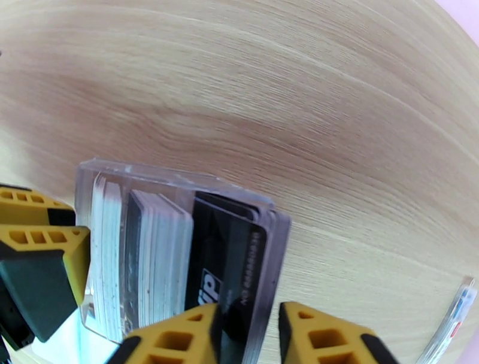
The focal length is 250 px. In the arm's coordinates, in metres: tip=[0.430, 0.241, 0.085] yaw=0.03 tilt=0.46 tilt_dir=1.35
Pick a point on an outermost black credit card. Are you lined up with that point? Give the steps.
Outermost black credit card: pixel (225, 263)
Going straight down, the gripper lands at: (252, 313)
Error right in the image ≈ -0.010 m
Error up in the image ≈ 0.020 m
Image right, in the arm's axes = (cos(yaw), sin(yaw)) = (cos(0.03), sin(0.03)) = (1.000, 0.030)
Image up, in the arm's axes = (-sin(yaw), cos(yaw)) = (-0.030, 1.000)
Move = error right × image right + error up × image up = -0.010 × (1.000, 0.030) + 0.020 × (-0.030, 1.000) = (-0.011, 0.020) m
New position = tip + move = (0.430, 0.241) + (-0.011, 0.020) = (0.419, 0.261) m
Distance to move = √((-0.011)² + 0.020²) = 0.023 m
Lined up (within 0.02 m)? 0.023 ≥ 0.02, so no
